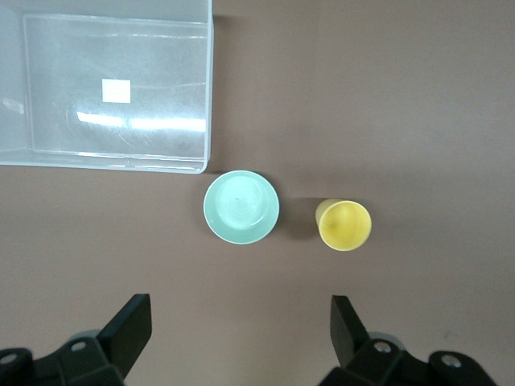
Relative to the jaws, the side-to-side position of the cup seen at x=344, y=221 is 15.1cm to the right.
The cup seen at x=344, y=221 lies ahead of the gripper tips, along the gripper axis, by 36.2cm.
